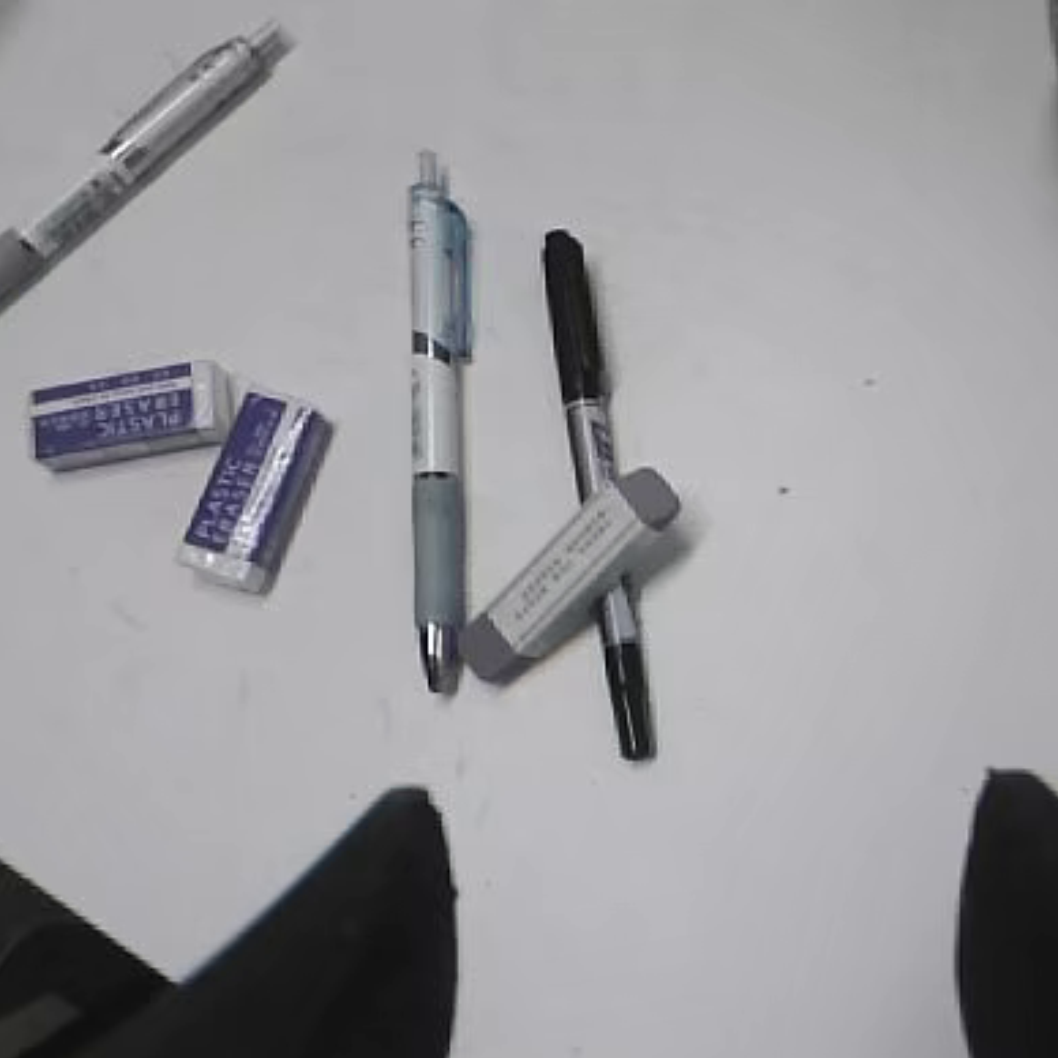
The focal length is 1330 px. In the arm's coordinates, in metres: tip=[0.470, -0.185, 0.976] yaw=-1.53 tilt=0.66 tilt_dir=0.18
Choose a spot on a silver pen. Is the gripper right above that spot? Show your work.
Silver pen: at (434, 219)
Where the gripper would land: (786, 899)
Offset right in the picture ≈ -0.085 m
Offset up in the picture ≈ 0.171 m
Picture right, in the arm's axes = (cos(yaw), sin(yaw)) = (cos(-1.53), sin(-1.53)) = (0.041, -0.999)
Picture up, in the arm's axes = (-sin(yaw), cos(yaw)) = (0.999, 0.041)
Move = offset right × picture right + offset up × picture up = -0.085 × (0.041, -0.999) + 0.171 × (0.999, 0.041) = (0.167, 0.092) m
Target = tip + move = (0.470, -0.185) + (0.167, 0.092) = (0.637, -0.093) m
Length of the move = √(0.167² + 0.092²) = 0.191 m
Lined up (within 0.02 m)? 0.191 ≥ 0.02, so no
